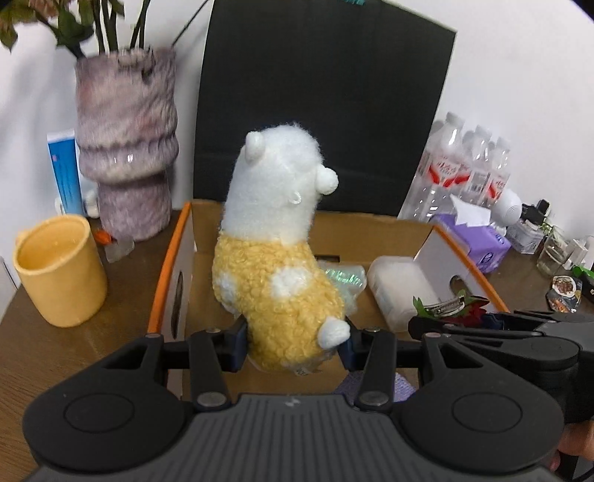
<question>Pick the nearer of the spot at pixel column 261, row 253 and the black panel seen at column 327, row 100. Format: JSON</question>
<answer>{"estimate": "spot at pixel column 261, row 253"}</answer>
<question>Please estimate how far the fuzzy grey vase seen at column 126, row 148 lies from the yellow cup seen at column 59, row 271. (in cm) Format: JSON</question>
<answer>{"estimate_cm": 14.5}</answer>
<question>Which has the larger depth value, the plush toy seen at column 275, row 252 or the yellow cup seen at column 59, row 271? Format: JSON</question>
<answer>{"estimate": "yellow cup"}</answer>
<question>Need the closer of the cardboard box seen at column 163, row 297 and the fuzzy grey vase seen at column 126, row 148 to the camera. Format: JSON</question>
<answer>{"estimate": "cardboard box"}</answer>
<question>Say how much deeper the spot at pixel column 531, row 259 sits than the spot at pixel column 88, row 149. (in cm) Format: JSON</question>
<answer>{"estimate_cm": 28.3}</answer>
<question>quick check: the spot at pixel column 441, row 203 or the spot at pixel column 121, row 155 closer to cam? Format: JSON</question>
<answer>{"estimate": "spot at pixel column 121, row 155"}</answer>
<question>Tell me the distance from the camera to the spot at pixel column 496, row 201. (in cm) Format: JSON</question>
<answer>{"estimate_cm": 43.9}</answer>
